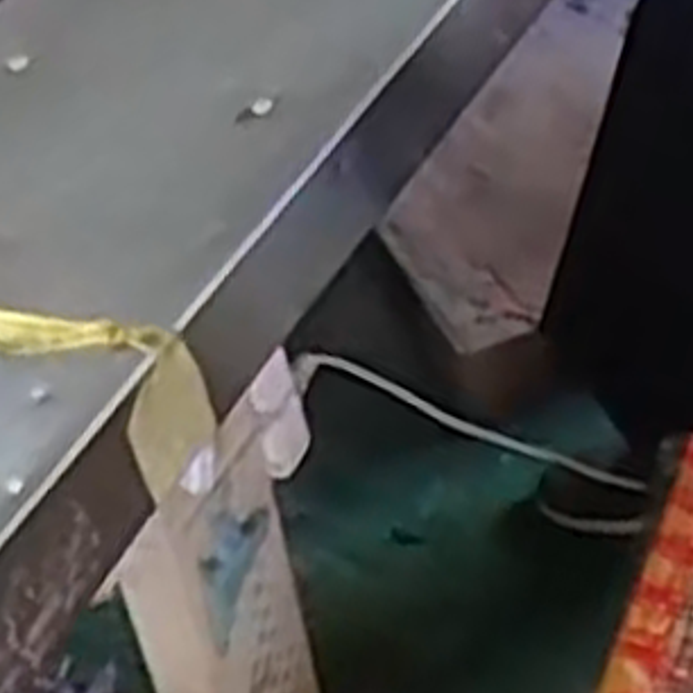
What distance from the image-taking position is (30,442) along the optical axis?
54.0cm

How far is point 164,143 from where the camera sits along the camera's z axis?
0.68m

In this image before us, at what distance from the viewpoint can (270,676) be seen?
994 mm

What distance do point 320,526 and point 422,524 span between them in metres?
0.10

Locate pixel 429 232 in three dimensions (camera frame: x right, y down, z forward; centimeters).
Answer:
(8.4, -11.6, 159.3)

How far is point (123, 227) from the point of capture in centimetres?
63.8

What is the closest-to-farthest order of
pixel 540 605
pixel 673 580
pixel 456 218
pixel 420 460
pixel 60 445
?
pixel 60 445 < pixel 673 580 < pixel 540 605 < pixel 420 460 < pixel 456 218

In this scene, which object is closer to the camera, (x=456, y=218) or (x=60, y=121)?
(x=60, y=121)

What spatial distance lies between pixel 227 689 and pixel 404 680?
32.4cm

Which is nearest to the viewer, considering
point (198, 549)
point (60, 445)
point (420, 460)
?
point (60, 445)

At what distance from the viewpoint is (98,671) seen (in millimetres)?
1253

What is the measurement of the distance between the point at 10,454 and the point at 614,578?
34.75 inches

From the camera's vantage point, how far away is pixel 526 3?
78.6cm

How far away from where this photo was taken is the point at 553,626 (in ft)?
4.21

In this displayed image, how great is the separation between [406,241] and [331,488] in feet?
0.94

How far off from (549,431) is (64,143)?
91.9 cm

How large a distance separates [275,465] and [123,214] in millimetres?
316

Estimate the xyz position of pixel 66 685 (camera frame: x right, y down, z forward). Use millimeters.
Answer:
(-213, 258, 1251)

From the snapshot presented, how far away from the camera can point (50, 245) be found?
0.64 m

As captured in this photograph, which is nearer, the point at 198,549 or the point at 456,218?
the point at 198,549

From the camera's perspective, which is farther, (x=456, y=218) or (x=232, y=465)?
(x=456, y=218)

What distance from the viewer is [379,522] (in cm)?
144.0

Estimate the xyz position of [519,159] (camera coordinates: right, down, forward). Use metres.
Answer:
(0.186, -0.201, 1.681)
